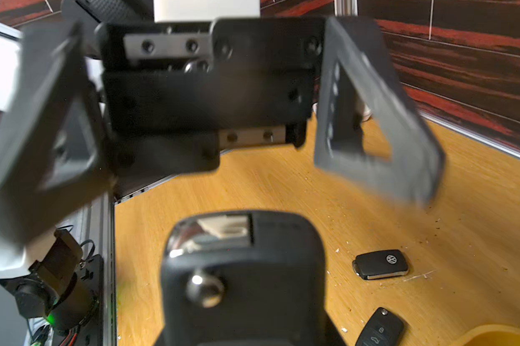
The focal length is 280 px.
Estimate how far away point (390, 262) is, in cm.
38.4
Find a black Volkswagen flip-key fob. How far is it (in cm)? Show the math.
Position in the image: (379, 264)
Edges: (353, 268), (406, 260)
Size in pixels = √((406 - 353)² + (268 - 260)²) = 54 px
Actual size ≈ 7.0 cm
Depth = focal length × actual size / size in pixels = 280 × 7.0 / 54 = 36.3 cm
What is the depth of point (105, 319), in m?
0.44
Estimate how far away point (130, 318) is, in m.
0.43
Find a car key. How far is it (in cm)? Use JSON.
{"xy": [379, 337], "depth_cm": 32.2}
